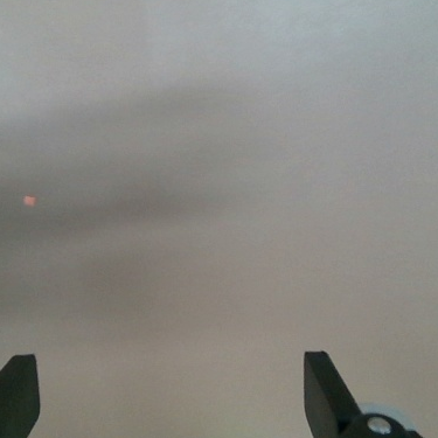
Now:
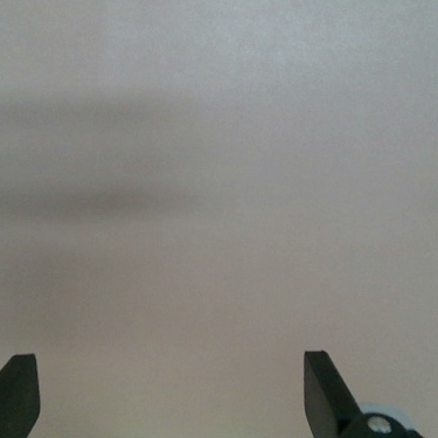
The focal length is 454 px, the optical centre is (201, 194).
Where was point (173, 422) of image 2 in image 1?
[276, 421]
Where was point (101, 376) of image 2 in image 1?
[196, 383]
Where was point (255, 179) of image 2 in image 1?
[326, 163]
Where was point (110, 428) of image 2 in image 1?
[213, 432]
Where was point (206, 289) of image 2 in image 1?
[291, 284]
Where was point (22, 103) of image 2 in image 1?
[80, 125]
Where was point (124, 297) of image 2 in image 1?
[208, 302]
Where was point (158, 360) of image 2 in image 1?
[251, 361]
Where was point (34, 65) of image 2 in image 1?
[85, 86]
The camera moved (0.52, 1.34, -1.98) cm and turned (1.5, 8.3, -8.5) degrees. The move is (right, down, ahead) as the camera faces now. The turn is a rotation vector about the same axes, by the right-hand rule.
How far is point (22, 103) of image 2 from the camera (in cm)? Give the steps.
Same point in image 1: (80, 125)
Lens distortion: small
Corrected for the turn = (80, 125) rotated by (-1.5, -8.3, 8.5) degrees = (19, 111)
Parallax in y = 111 - 103 = 8 px, too small to triangulate
Depth by eye ≈ 52.8 cm
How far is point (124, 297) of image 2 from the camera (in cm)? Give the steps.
Same point in image 1: (208, 302)
Lens distortion: small
Corrected for the turn = (208, 302) rotated by (-1.5, -8.3, 8.5) degrees = (125, 311)
Parallax in y = 311 - 297 = 14 px
Pixels from centre = 311 - 194 = 117 px
Depth = (focal length × move down - pixels from centre × move ahead) / parallax = (454 × 1.34 - 117 × (-1.98)) / 14 = (608.36 - (-231.66)) / 14 = 840.02 / 14 = 60.0 cm
